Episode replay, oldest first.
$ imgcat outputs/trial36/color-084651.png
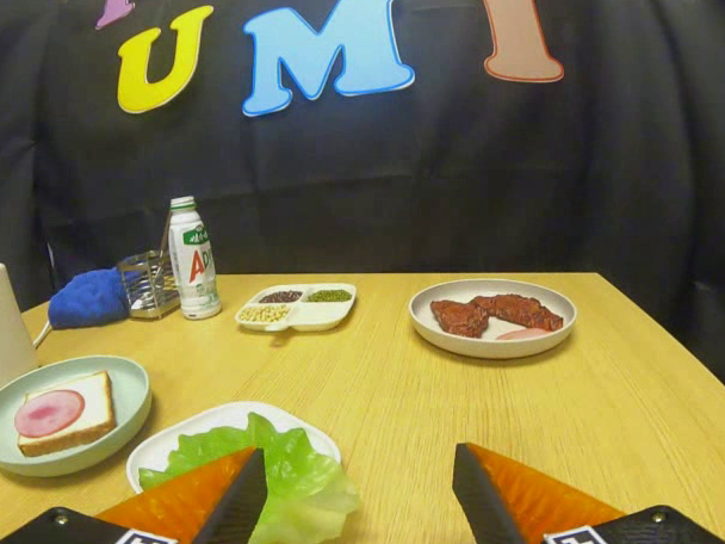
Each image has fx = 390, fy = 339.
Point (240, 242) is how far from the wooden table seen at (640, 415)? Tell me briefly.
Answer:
Roughly 77.2 centimeters in a straight line.
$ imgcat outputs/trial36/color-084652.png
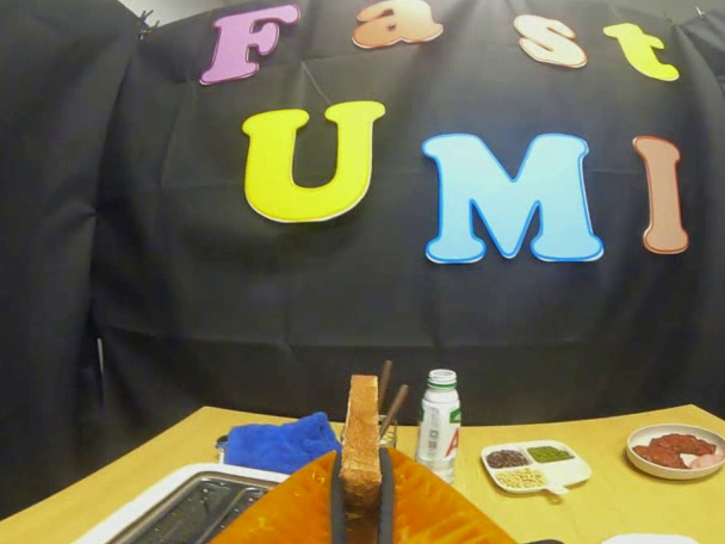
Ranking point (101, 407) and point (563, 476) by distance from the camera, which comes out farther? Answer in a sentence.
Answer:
I think point (101, 407).
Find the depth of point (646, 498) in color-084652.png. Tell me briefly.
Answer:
Approximately 34.2 centimeters.
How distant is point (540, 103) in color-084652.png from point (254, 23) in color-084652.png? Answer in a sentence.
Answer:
That's roughly 82.1 centimeters.
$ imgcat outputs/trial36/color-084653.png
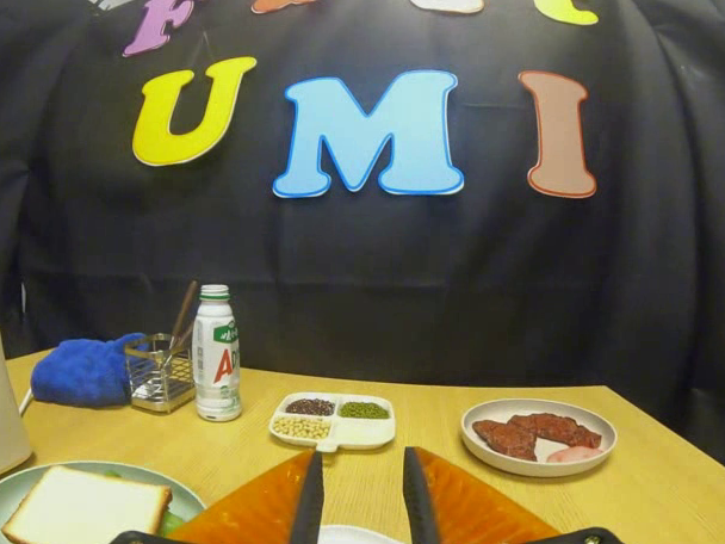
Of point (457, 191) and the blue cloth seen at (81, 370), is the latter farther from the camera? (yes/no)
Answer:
no
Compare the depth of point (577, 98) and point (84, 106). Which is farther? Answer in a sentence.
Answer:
It would be point (84, 106).
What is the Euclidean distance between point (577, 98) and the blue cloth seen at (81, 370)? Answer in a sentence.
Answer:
It comes to 106.5 centimeters.
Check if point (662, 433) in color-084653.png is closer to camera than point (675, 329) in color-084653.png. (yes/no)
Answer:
yes
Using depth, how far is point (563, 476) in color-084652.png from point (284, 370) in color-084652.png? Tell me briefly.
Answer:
57.0 centimeters
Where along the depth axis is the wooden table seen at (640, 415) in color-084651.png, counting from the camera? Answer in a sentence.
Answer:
I'd estimate 22.9 centimeters.
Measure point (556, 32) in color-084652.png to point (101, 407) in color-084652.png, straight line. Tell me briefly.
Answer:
Straight line: 167.3 centimeters.
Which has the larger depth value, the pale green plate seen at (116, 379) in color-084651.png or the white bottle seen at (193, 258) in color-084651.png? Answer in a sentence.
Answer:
The white bottle is deeper.
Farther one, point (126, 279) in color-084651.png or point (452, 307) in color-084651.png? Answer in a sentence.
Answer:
Point (126, 279) in color-084651.png is deeper.
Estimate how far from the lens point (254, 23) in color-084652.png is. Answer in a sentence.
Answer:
That's 88.1 centimeters.
